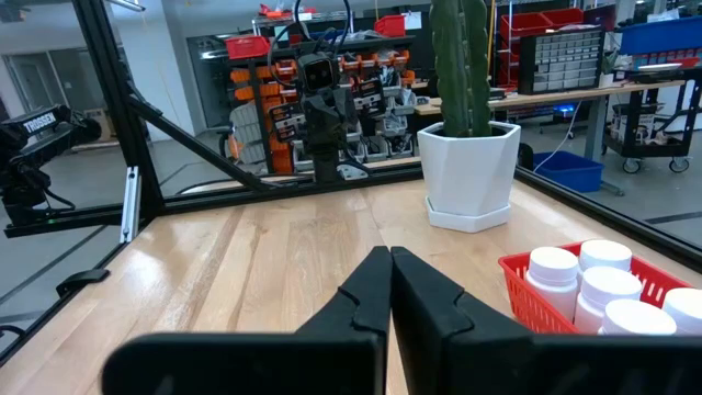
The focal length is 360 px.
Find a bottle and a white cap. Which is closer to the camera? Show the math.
Bottle: pixel (610, 284), depth ≈ 25.6 cm
White cap: pixel (634, 317), depth ≈ 22.6 cm
Comparison: 22.6 < 25.6
Answer: white cap
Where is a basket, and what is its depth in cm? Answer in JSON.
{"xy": [538, 314], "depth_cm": 28.6}
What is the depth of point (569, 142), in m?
3.350
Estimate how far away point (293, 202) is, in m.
0.714
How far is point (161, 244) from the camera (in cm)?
59.3
